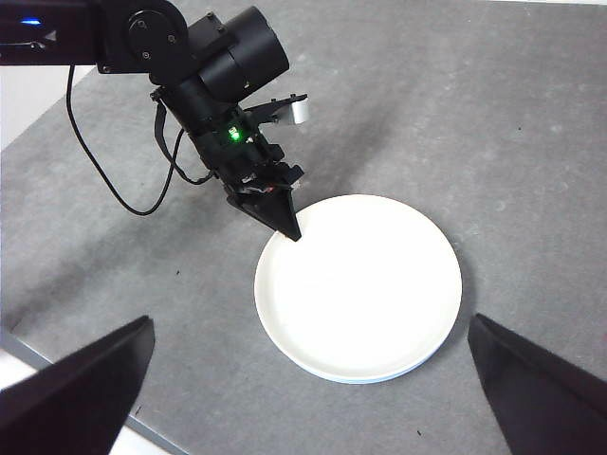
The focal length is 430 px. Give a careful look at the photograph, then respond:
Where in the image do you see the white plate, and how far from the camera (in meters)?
[360,284], 0.456 meters

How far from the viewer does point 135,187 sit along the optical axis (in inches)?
24.48

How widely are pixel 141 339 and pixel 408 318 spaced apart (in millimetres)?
347

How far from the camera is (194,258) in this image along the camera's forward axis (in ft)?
1.724

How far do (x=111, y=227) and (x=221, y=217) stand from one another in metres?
0.160

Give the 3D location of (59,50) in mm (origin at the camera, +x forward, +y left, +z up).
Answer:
(307, 180, 126)

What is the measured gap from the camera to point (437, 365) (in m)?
0.400

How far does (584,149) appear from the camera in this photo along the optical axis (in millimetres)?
496

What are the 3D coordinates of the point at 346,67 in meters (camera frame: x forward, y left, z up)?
(0.675, -0.056, 0.250)

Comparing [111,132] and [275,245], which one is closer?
[275,245]

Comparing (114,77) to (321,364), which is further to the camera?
(114,77)

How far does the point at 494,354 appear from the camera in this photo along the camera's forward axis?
0.349 feet

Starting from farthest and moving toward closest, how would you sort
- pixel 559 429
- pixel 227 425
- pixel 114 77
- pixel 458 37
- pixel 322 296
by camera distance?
pixel 114 77
pixel 458 37
pixel 322 296
pixel 227 425
pixel 559 429

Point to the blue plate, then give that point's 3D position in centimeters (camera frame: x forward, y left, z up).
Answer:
(380,376), at (38.4, -6.2, -13.5)

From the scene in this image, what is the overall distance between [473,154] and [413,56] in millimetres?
218

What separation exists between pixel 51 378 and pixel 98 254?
0.528 metres

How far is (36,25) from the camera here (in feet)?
0.957

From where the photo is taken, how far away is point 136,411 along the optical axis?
435 mm

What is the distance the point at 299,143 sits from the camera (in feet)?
1.973
